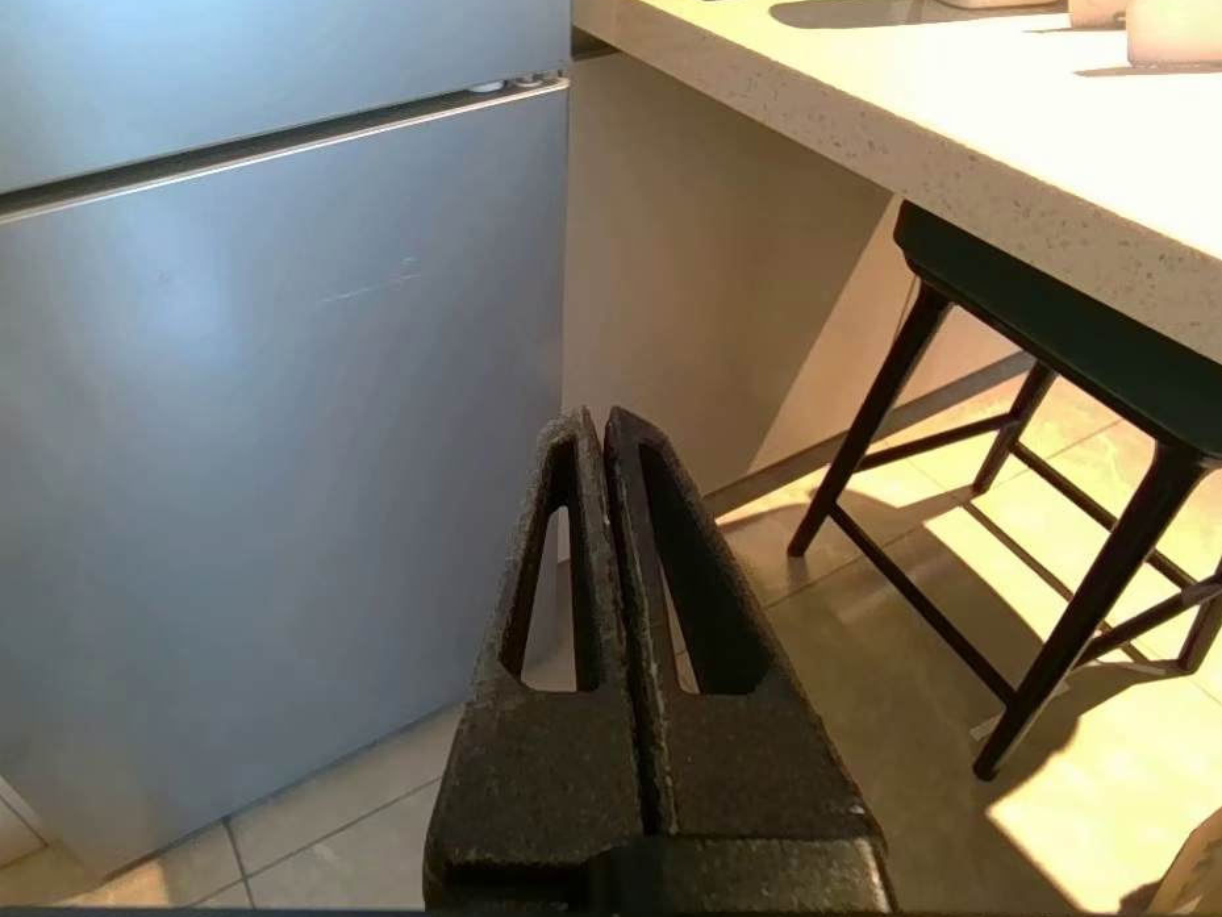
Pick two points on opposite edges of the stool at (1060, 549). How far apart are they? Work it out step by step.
Actual size ≈ 55.9 cm
Opposite edges: (844, 438), (1219, 632)
Apparent size = √((1219 − 844)² + (632 − 438)²) = 422 px
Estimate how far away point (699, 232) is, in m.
0.941
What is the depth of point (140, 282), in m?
0.580
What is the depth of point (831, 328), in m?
1.210
